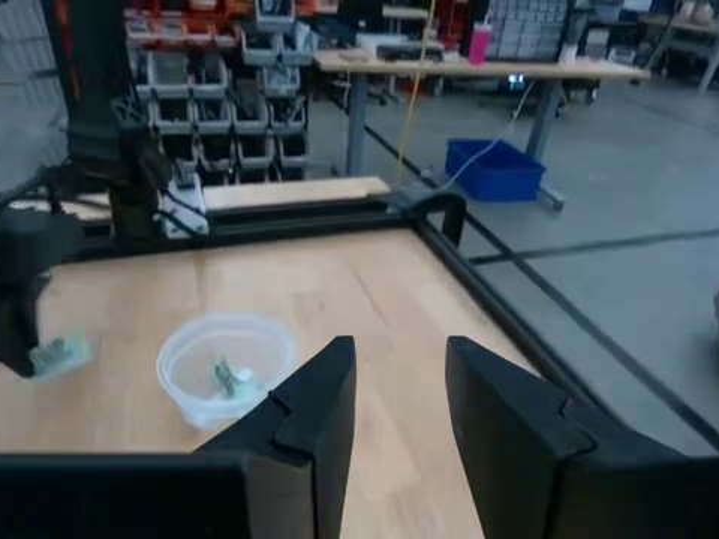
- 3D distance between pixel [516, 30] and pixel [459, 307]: 2.2 meters
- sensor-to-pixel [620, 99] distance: 5.2 meters
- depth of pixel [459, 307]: 0.5 meters
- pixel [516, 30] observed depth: 2.3 meters
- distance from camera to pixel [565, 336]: 1.8 meters
